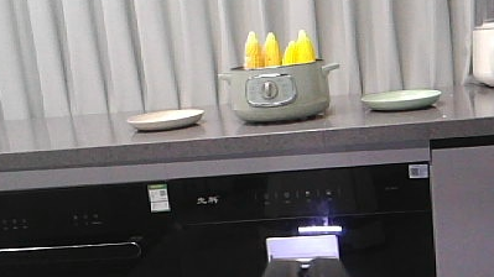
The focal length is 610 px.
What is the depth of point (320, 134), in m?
1.314
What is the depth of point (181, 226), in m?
1.409
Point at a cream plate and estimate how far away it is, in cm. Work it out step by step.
Location: (170, 119)
Edges: (129, 122), (201, 117)
Size in the image = sqrt((201 - 129)^2 + (122 - 117)^2) = 72 px
True size ≈ 17.6 cm
Distance = focal length * true size / size in the image = 610 * 17.6 / 72 = 149.1 cm
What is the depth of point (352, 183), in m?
1.344
